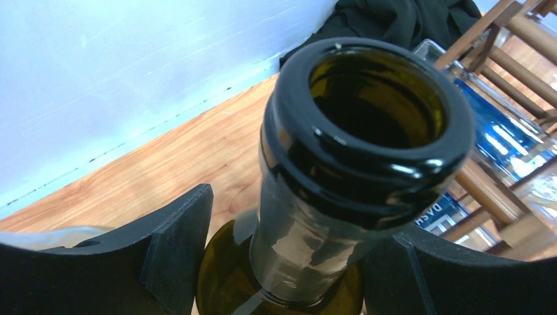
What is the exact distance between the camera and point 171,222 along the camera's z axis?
0.316 ft

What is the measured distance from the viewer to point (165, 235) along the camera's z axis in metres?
0.090

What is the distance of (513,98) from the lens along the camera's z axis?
0.383 metres

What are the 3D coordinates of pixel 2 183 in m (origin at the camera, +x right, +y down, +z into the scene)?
(-0.339, 0.028, 0.339)

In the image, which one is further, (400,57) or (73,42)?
(73,42)

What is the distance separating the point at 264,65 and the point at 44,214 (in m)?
0.379

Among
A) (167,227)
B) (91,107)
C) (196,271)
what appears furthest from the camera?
(91,107)

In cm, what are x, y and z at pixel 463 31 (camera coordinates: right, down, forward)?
(32.0, -23.0, 49.8)

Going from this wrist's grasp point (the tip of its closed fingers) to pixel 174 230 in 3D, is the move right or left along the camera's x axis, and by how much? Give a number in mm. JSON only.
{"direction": "left", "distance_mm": 37}

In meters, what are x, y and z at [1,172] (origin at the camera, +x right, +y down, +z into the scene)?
(-0.328, 0.014, 0.327)

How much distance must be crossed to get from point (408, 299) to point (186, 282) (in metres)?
0.080

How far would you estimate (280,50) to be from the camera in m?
0.492

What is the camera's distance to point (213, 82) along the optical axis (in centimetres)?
44.6

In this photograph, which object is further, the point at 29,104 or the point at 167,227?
the point at 29,104

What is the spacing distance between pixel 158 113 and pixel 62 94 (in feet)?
0.421

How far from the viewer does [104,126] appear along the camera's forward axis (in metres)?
0.372

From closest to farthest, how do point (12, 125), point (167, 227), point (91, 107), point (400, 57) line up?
point (400, 57) < point (167, 227) < point (12, 125) < point (91, 107)

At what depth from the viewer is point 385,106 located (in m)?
0.073

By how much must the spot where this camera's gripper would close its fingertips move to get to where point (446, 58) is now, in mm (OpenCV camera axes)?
(148, -111, 104)

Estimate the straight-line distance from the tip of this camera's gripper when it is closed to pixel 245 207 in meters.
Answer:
0.237

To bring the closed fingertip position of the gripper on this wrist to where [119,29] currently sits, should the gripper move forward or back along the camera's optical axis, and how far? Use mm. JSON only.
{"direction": "forward", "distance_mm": 139}

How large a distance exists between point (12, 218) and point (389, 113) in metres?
0.457

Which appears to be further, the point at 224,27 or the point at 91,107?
the point at 224,27

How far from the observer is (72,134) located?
35.0cm

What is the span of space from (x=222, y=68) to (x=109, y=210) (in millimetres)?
253

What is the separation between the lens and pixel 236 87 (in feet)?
1.572

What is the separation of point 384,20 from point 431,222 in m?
0.309
